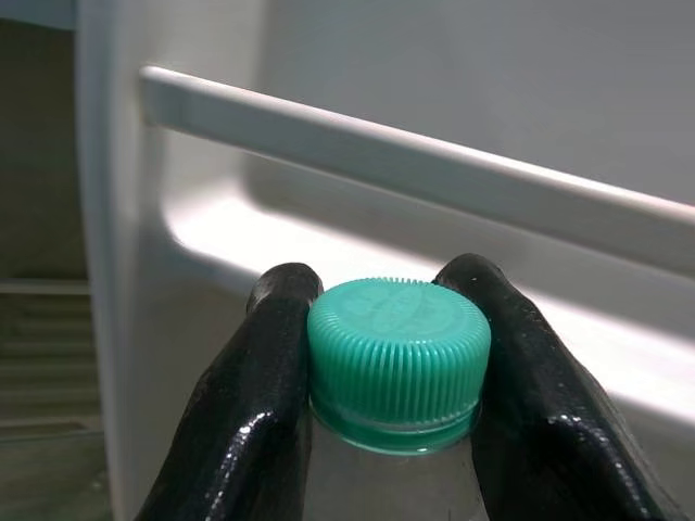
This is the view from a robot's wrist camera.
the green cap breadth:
2.7 cm.
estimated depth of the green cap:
6.1 cm.
